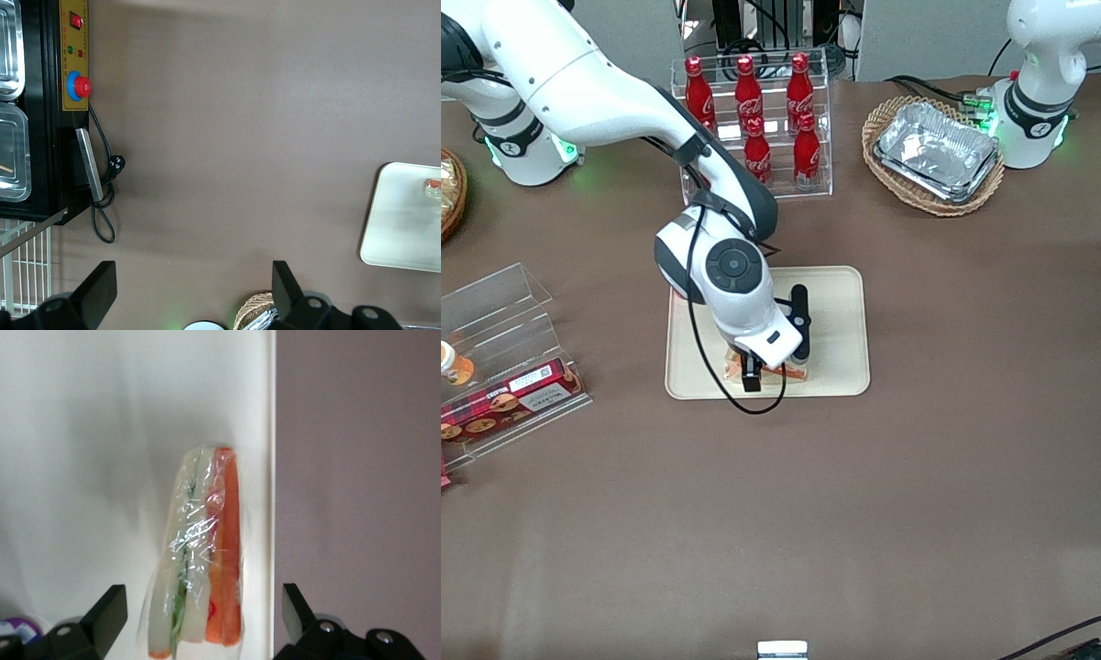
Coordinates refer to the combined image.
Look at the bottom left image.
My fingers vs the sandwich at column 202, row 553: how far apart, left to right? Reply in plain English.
0.3 centimetres left, more or less.
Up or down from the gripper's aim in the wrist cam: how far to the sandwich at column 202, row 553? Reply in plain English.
1.6 centimetres up in the wrist view.
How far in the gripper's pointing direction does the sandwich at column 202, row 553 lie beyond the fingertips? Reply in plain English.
The sandwich at column 202, row 553: 1.1 centimetres.
